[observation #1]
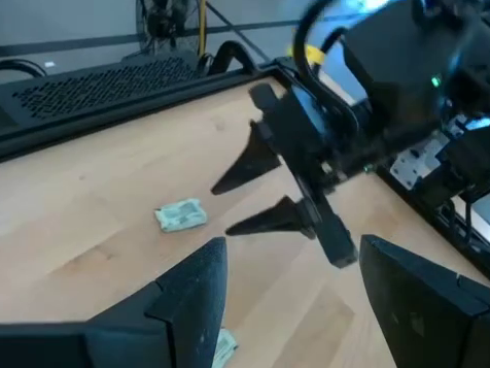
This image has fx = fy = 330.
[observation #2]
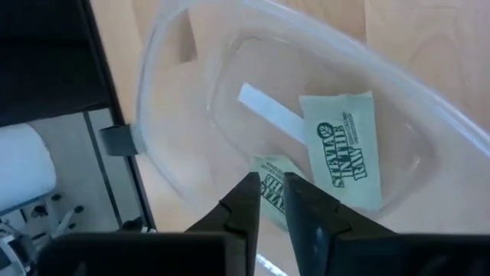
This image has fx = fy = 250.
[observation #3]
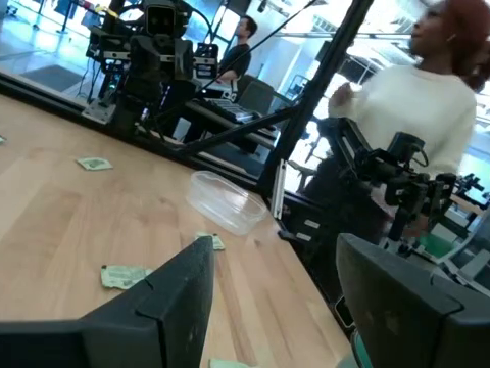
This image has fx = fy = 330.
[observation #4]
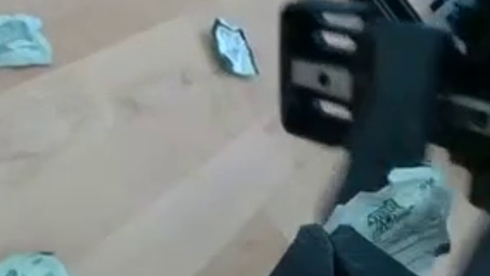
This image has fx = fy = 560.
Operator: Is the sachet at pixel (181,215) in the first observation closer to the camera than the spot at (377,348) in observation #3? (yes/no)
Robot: No.
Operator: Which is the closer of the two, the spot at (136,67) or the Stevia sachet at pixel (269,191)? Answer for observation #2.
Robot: Stevia sachet at pixel (269,191)
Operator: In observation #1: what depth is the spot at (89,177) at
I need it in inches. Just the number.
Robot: 13.4
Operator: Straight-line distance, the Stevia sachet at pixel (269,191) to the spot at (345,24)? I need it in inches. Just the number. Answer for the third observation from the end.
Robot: 3.7
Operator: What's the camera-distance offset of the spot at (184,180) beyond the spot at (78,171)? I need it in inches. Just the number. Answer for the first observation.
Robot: 2.1
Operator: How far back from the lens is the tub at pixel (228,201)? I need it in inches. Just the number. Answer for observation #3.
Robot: 26.9
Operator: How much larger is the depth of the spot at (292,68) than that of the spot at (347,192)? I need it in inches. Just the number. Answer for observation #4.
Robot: 3.3
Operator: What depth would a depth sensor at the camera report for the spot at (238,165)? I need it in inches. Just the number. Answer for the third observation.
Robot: 36.2
